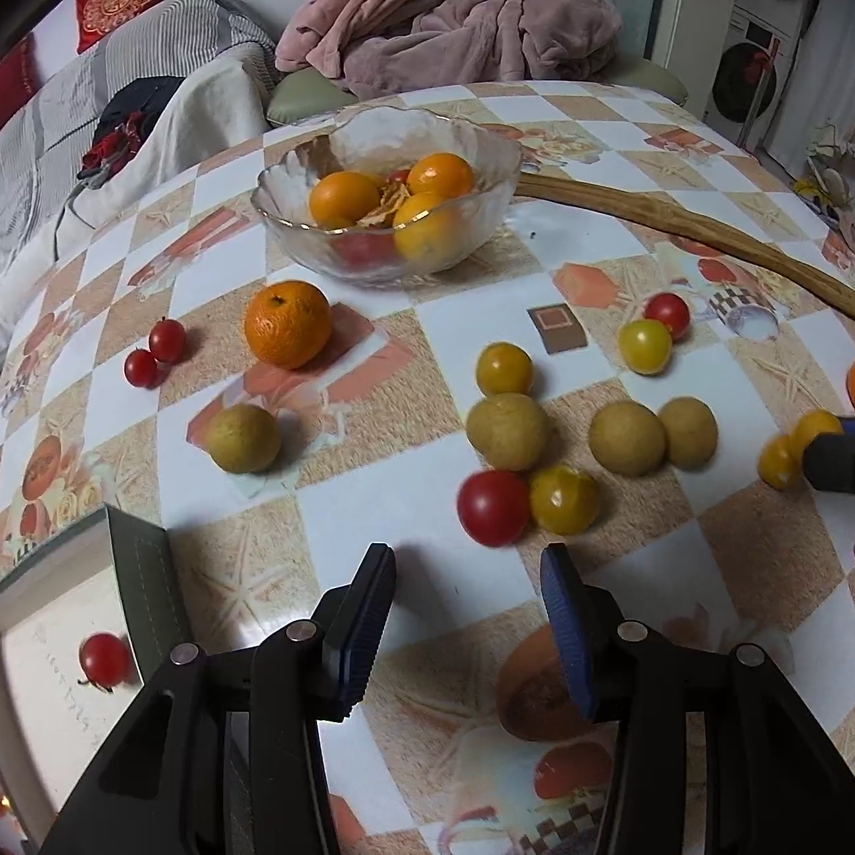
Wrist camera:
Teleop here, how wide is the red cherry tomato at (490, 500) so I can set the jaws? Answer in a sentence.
Edge to edge, the red cherry tomato at (490, 500) spans 2.1 cm.

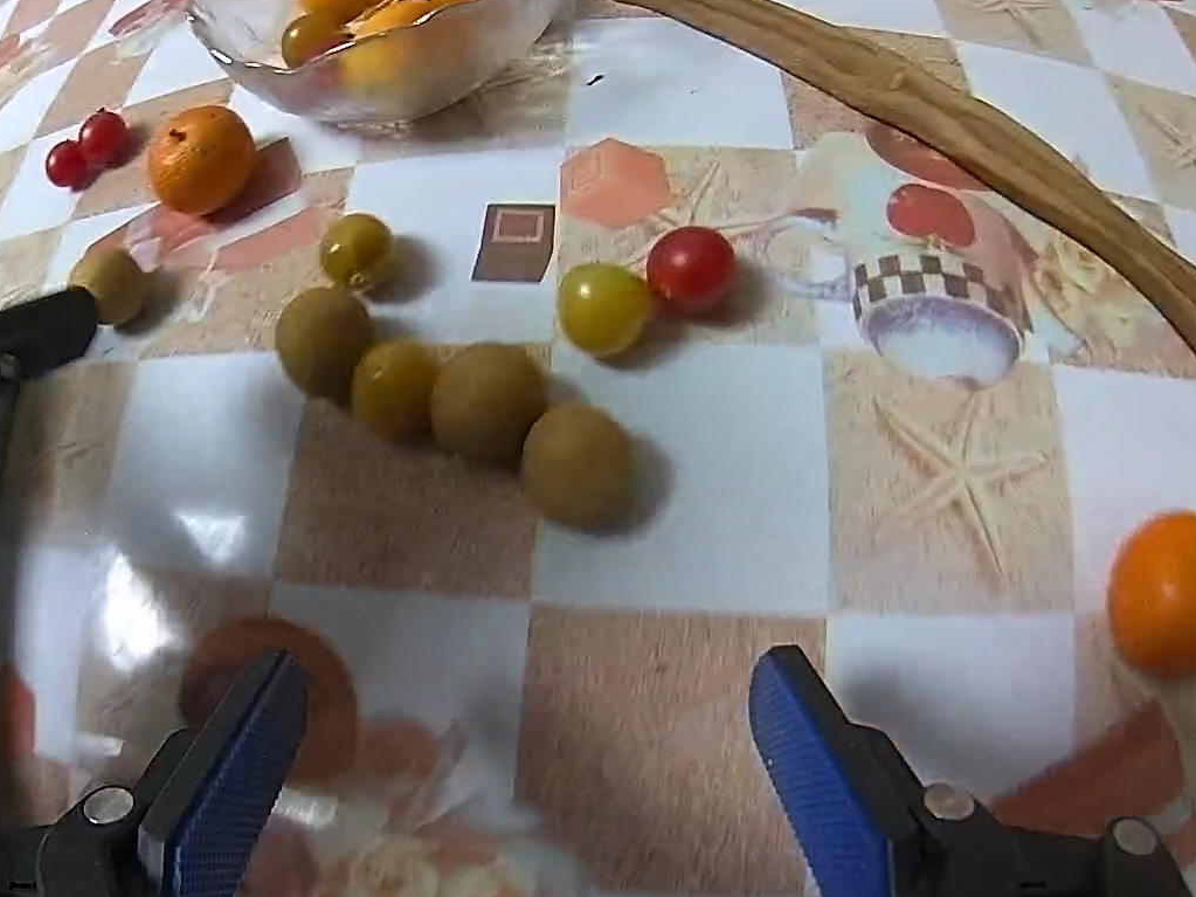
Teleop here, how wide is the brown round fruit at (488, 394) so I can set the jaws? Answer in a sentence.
Edge to edge, the brown round fruit at (488, 394) spans 2.3 cm.

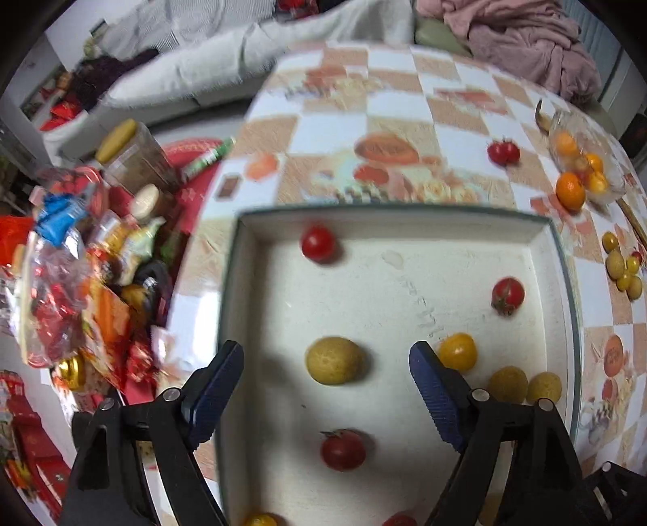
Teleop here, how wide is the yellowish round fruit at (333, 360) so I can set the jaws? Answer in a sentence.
Edge to edge, the yellowish round fruit at (333, 360) spans 2.7 cm.

